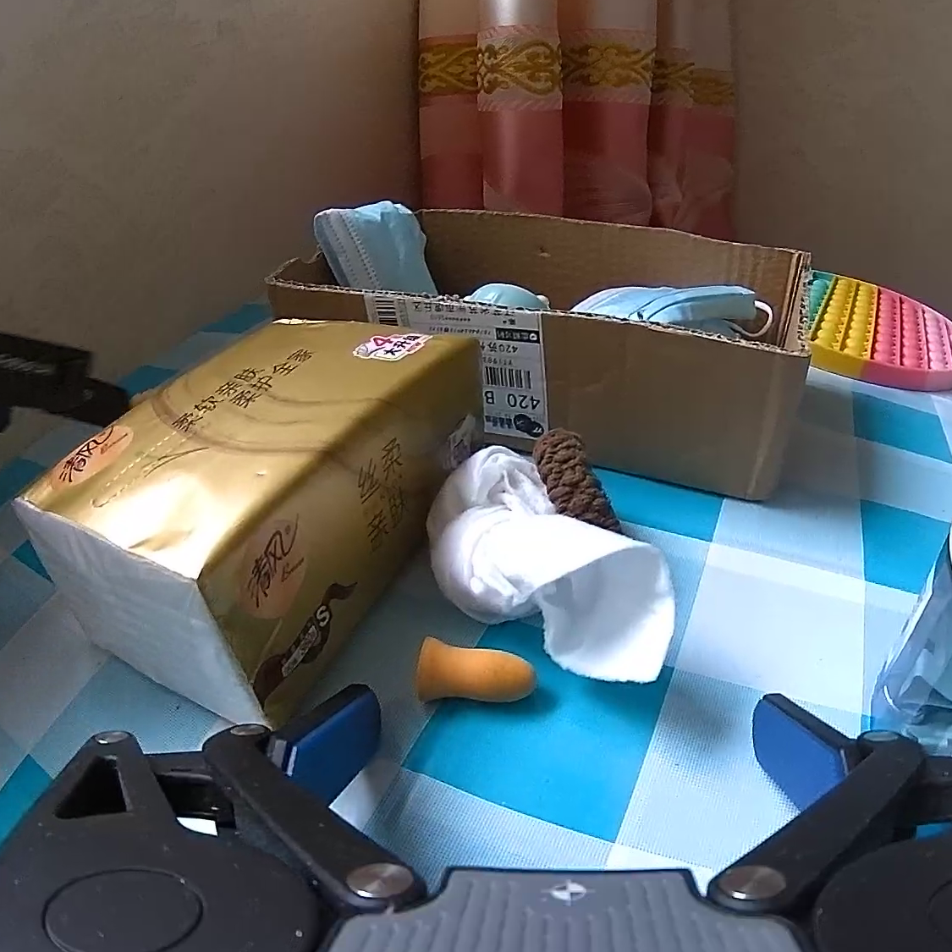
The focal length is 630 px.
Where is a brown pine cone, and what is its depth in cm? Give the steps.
Location: (569, 477)
Endpoints: (548, 498), (596, 476)
Size in the image = sqrt((596 - 548)^2 + (498 - 476)^2) = 53 px
Physical size: about 1.5 cm
Depth = focal length * physical size / size in the image = 630 * 1.5 / 53 = 17.8 cm
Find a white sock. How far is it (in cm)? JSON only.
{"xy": [539, 564], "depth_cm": 15.3}
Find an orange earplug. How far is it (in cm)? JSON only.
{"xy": [471, 672], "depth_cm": 15.6}
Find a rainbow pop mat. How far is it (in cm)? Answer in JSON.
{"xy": [895, 328], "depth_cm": 38.6}
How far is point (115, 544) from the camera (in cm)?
11.8
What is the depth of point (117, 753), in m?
0.074
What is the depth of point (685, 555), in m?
0.211
